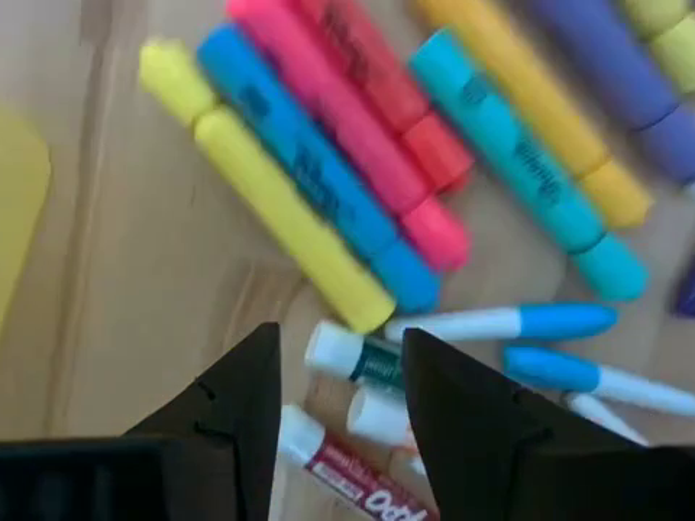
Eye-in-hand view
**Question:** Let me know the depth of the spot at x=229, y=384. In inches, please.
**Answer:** Somewhere near 2.9 in.

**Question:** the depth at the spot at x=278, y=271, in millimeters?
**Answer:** Close to 180 mm.

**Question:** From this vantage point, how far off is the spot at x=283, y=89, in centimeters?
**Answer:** It's about 16.0 cm away.

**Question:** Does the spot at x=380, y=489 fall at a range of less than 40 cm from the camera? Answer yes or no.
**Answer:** yes

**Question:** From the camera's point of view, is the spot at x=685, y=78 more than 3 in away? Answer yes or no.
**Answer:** yes

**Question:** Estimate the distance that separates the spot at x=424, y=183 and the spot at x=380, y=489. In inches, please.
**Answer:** 4.7 in

